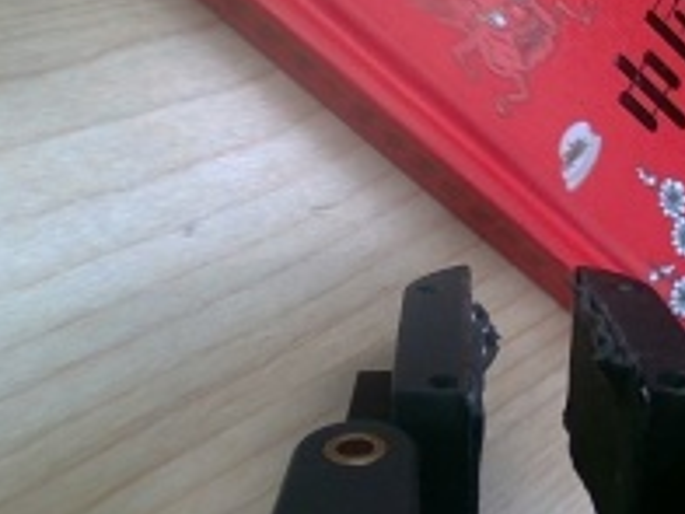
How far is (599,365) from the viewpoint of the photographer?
0.254 ft

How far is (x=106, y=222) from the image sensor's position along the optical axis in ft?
0.356

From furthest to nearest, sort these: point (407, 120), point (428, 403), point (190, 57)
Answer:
point (190, 57)
point (407, 120)
point (428, 403)

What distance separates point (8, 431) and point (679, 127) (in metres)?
0.113

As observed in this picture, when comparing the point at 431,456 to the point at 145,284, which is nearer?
the point at 431,456

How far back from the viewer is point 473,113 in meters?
0.099

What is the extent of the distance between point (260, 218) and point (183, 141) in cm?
1.5

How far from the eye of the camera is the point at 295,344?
0.112 m

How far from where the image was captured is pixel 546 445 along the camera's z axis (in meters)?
0.121

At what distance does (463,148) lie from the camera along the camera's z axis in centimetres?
9.8

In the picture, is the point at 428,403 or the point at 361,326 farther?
the point at 361,326

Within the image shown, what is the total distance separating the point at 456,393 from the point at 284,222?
51 mm

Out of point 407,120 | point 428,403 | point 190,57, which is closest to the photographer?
point 428,403

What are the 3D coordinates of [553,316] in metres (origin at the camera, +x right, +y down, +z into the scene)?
(0.037, 0.010, 0.128)

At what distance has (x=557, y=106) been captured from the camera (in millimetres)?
104

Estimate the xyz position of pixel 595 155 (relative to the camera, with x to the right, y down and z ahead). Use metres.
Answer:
(0.036, -0.014, 0.105)

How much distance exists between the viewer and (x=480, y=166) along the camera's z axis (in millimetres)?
99

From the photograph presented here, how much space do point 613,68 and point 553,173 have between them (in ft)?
0.076

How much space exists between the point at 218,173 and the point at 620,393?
0.068m

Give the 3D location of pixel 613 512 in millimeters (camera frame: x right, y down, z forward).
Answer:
(27, 25, 70)

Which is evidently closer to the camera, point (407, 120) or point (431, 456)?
point (431, 456)

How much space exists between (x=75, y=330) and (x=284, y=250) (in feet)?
0.100

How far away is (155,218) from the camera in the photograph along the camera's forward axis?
111mm
